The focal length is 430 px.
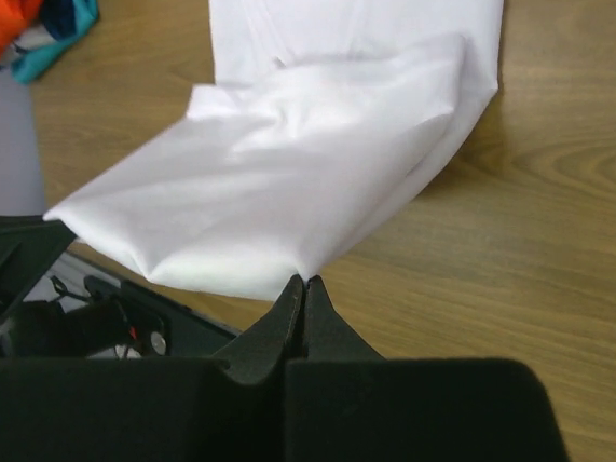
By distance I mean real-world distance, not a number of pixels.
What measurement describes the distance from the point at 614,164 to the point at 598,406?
134mm

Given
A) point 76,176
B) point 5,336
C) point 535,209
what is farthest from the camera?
point 76,176

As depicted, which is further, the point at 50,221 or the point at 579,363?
the point at 50,221

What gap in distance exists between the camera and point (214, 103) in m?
0.343

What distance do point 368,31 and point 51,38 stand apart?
406 millimetres

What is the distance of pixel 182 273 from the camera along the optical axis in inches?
7.56

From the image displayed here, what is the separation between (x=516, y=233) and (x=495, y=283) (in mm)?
34

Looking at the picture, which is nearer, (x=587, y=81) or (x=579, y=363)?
(x=587, y=81)

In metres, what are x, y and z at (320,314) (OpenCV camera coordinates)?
(0.003, 0.021, 0.105)

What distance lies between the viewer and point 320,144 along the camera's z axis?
26.1cm

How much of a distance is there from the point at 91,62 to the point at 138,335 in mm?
335

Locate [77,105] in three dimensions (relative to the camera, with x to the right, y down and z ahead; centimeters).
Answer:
(-29.3, -16.0, 54.3)

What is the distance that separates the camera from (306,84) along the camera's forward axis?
0.924 feet

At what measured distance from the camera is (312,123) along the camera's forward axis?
0.276 metres

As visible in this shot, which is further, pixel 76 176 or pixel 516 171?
pixel 76 176

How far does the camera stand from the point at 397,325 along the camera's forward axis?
304 millimetres

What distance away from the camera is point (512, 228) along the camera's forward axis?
0.240 meters

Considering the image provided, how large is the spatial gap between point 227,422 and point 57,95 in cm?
65.4

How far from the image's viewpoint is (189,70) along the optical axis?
393 millimetres

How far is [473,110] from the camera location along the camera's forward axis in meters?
0.228

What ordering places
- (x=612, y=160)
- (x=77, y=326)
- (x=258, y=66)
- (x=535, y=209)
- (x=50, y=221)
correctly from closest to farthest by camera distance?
(x=612, y=160) < (x=535, y=209) < (x=50, y=221) < (x=258, y=66) < (x=77, y=326)

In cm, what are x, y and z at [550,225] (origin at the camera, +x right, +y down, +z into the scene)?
(13.4, -0.3, 22.7)

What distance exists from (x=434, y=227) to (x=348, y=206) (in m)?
0.106
